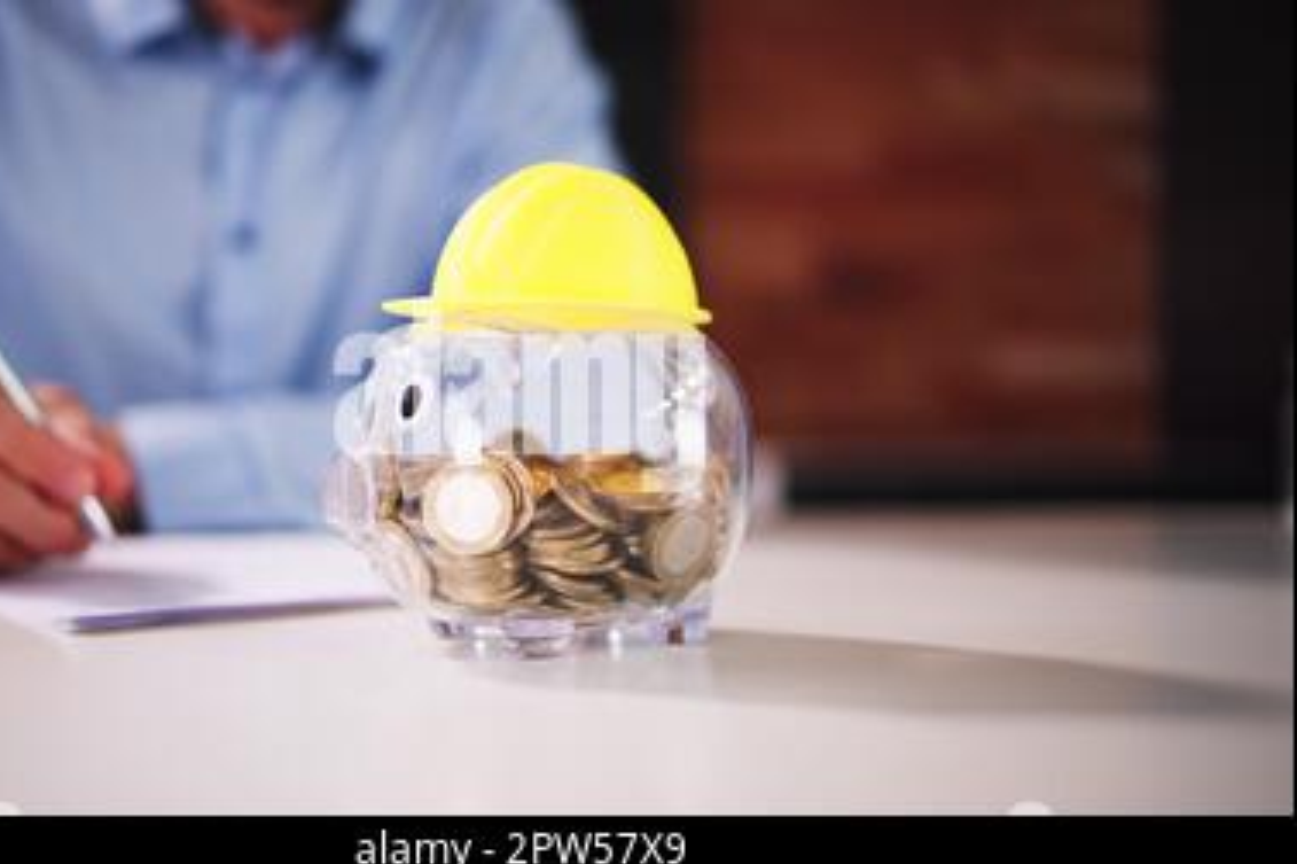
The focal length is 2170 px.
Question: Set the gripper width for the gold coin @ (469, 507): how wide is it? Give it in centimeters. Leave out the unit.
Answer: 2.4

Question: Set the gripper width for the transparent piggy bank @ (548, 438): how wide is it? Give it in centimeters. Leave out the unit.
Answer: 10.7

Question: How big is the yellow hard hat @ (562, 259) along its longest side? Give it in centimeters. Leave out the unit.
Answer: 7.7

